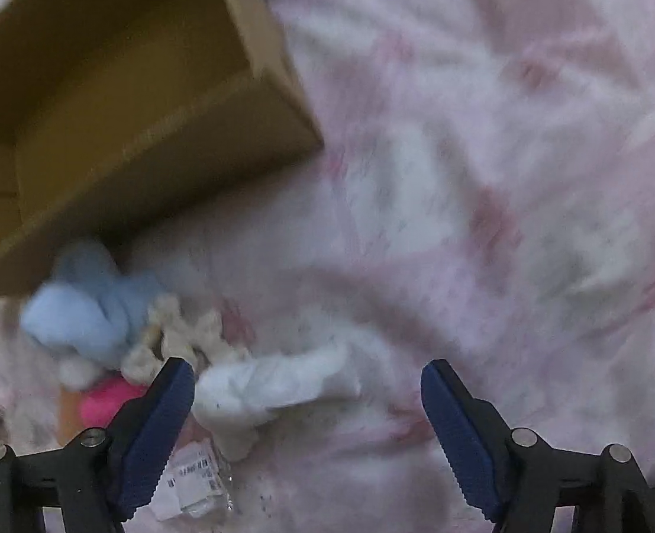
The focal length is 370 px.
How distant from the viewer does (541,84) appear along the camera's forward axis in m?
0.137

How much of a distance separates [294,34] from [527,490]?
248 millimetres

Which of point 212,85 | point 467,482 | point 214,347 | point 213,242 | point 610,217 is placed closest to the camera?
point 467,482

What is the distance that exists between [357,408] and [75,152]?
0.271 meters

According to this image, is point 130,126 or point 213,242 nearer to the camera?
point 213,242

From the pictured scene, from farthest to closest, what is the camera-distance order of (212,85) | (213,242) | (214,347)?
(212,85) > (213,242) > (214,347)

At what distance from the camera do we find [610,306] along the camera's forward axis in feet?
0.382

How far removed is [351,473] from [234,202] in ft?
0.459

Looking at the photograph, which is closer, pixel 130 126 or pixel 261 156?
pixel 261 156

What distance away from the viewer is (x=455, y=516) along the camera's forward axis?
0.123m

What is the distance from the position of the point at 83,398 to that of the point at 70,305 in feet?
0.198

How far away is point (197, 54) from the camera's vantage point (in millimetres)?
202

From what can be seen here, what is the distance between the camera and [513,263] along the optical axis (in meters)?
0.126

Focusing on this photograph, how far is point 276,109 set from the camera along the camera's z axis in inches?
4.77

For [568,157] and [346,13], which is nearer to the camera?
[568,157]

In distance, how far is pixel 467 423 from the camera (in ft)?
0.246

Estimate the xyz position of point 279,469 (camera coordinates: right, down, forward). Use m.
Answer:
(-0.021, 0.092, 0.146)

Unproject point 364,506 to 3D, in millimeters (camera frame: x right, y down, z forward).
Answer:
(17, 101, 130)

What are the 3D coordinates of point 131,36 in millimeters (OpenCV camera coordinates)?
(-150, -182, 213)

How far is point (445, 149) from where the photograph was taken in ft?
0.475

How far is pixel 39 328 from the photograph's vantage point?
0.124 m

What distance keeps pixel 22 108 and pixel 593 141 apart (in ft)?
1.405

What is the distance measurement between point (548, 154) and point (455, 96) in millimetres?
63
